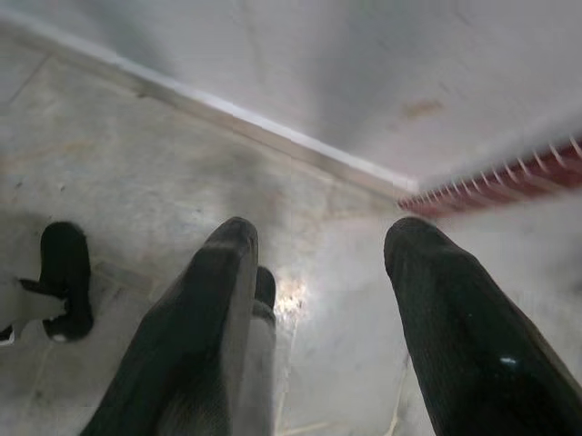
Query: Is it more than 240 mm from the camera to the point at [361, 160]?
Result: Yes.
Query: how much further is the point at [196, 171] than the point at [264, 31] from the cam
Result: Approximately 299 mm.
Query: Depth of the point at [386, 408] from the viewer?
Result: Approximately 619 mm.
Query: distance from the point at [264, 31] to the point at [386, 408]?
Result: Approximately 602 mm.
